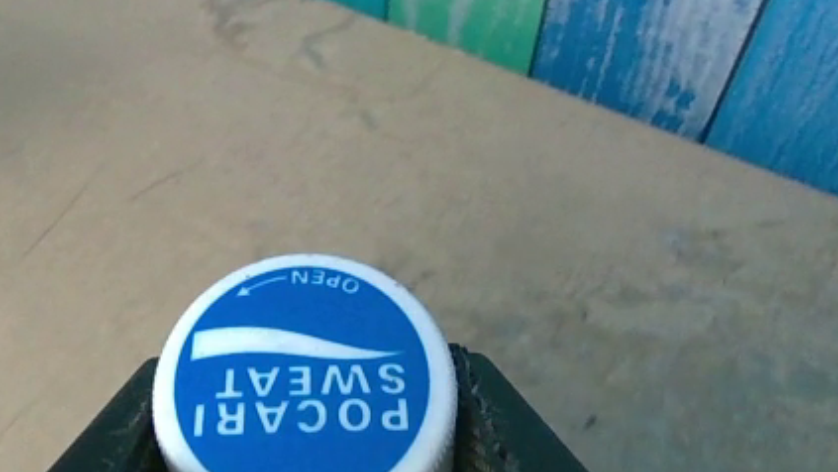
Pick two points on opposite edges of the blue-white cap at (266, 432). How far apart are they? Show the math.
Physical size ≈ 2.8 cm
Opposite edges: (157, 432), (452, 432)
Apparent size = 452 − 157 = 295 px
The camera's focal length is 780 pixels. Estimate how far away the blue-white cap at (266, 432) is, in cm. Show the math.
Depth = focal length × physical size ÷ apparent size = 780 × 2.8 ÷ 295 = 7.4 cm
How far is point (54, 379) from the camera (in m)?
0.306
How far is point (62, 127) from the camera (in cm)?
40.7
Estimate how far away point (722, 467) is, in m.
0.269
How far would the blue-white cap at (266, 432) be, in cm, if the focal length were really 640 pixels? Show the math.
Depth = focal length × physical size ÷ apparent size = 640 × 2.8 ÷ 295 = 6.1 cm
